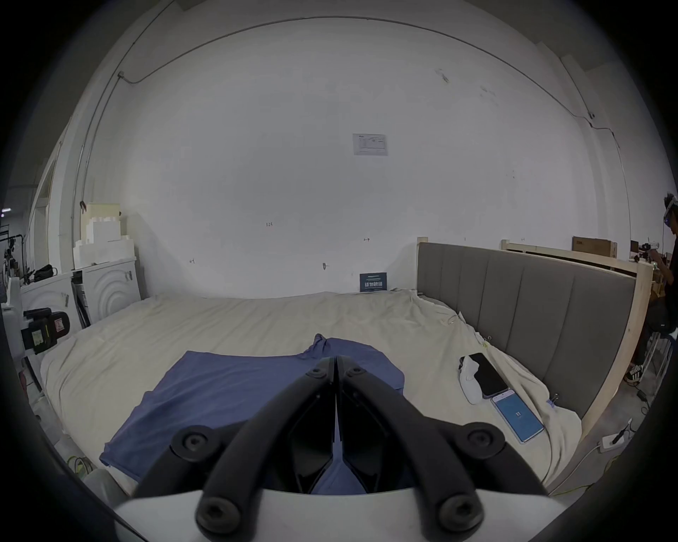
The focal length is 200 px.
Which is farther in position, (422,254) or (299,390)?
(422,254)

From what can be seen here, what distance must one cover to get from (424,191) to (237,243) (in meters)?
1.28

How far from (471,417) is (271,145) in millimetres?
1563

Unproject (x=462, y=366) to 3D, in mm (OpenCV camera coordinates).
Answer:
(298, 231, 393)

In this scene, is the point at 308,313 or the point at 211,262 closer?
the point at 308,313

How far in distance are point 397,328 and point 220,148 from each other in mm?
1548

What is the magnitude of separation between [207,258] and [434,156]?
1.73 meters

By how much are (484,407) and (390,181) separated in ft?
4.04

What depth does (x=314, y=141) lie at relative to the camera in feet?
3.63

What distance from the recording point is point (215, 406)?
335mm

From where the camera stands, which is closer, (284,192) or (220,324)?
(220,324)

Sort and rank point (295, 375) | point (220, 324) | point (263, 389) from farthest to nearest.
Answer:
1. point (220, 324)
2. point (295, 375)
3. point (263, 389)

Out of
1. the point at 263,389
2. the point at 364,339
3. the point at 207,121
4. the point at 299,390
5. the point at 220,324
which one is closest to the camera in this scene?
the point at 299,390

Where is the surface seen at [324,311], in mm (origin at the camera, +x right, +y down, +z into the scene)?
(-69, 188, 932)

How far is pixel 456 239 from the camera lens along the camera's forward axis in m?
1.25

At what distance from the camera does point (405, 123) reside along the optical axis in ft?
3.58

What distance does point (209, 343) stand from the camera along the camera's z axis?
0.60 m

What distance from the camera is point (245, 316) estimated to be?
88.1 cm

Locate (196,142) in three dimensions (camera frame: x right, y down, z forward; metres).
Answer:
(-1.074, -0.971, 1.049)

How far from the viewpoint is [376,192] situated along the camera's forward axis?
1181 millimetres

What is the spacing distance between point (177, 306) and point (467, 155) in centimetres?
223.4

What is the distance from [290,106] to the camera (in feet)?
3.42

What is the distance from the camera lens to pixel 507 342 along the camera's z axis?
0.41 m
